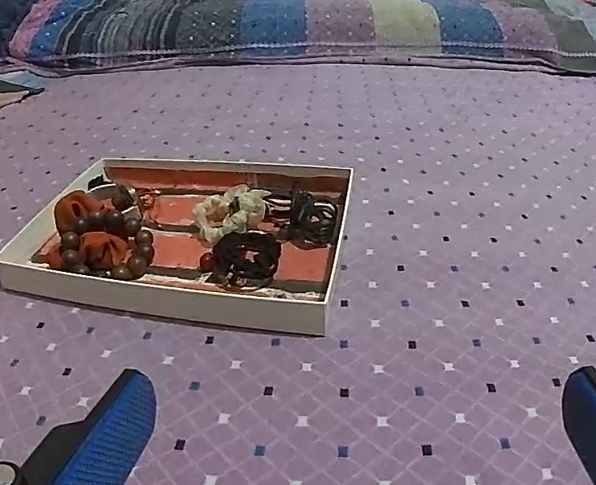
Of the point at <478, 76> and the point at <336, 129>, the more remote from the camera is the point at <478, 76>.
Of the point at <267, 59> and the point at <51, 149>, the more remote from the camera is the point at <267, 59>.
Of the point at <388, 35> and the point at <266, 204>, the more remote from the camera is the point at <388, 35>.
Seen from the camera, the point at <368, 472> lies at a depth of 28 centimetres.
